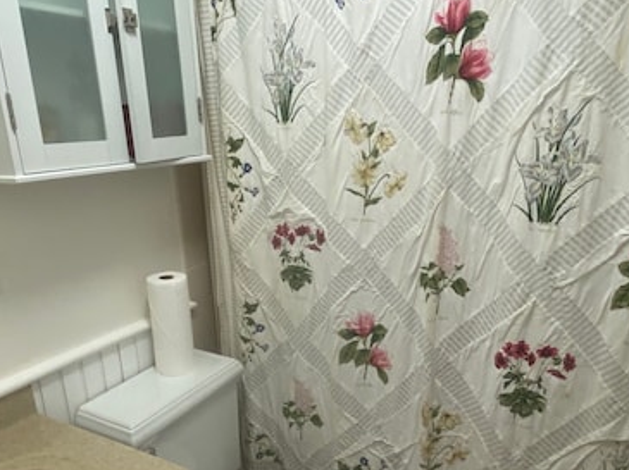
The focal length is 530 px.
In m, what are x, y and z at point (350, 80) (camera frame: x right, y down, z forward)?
(0.08, -0.35, 1.27)

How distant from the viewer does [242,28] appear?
1.37 m

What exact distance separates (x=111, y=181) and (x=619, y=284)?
1193mm

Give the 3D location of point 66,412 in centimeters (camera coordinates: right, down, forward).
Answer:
(-62, 44, 126)

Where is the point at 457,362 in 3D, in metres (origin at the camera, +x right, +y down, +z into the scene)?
(0.35, 0.32, 1.27)

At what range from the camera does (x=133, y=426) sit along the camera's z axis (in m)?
1.17

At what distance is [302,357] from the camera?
1.48 m

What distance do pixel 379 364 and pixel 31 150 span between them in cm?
94

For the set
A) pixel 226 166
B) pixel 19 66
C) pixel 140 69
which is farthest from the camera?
pixel 226 166

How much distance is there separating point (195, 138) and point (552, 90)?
0.82 m

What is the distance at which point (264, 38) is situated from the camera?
1.35 metres

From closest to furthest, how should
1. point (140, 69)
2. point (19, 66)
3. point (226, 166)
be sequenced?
point (19, 66) → point (140, 69) → point (226, 166)

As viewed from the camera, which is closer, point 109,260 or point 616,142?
point 616,142

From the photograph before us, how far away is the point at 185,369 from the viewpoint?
141 centimetres

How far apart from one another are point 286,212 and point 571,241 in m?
0.68

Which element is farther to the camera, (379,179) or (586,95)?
(379,179)

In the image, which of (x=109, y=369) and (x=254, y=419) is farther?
(x=254, y=419)

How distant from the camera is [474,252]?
121cm

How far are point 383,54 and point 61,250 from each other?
868 millimetres

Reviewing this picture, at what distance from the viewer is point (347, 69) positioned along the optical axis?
1266 millimetres

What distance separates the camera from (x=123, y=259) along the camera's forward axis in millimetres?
1397

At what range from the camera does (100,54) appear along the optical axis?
43.5 inches

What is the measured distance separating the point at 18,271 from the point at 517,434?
1.22 meters
